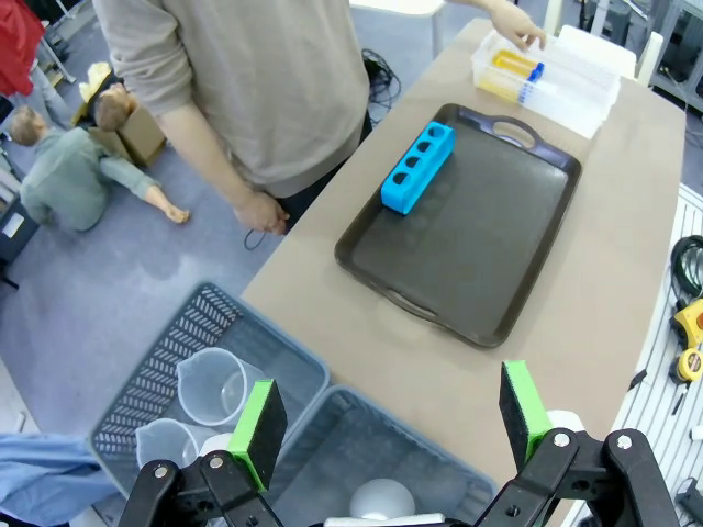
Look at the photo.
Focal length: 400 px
Question: Which one is closer up, point (238, 451) or point (190, 40)?
Answer: point (238, 451)

Question: How far away does point (105, 144) sit from the point where this was shot? Measure in cm. Leave out the unit.
Answer: 182.1

Question: Compute the norm of the vector from point (105, 144) to point (266, 253). Measure in cm. Leave out the unit.
Answer: 115.5

Question: How far into the scene is point (406, 278), counting from the camera? Measure in cm. Leave out the unit.
Answer: 60.0

Question: How far back from the lens is point (121, 23)? Measure in cm. Leave out the unit.
Answer: 39.8

Question: distance point (190, 40) and point (69, 290)
Measure in cm. Leave out the unit.
Answer: 197.6

Question: Tell me the distance from the viewpoint to point (266, 253). Measure in cm. Leave out the unit.
Answer: 174.1

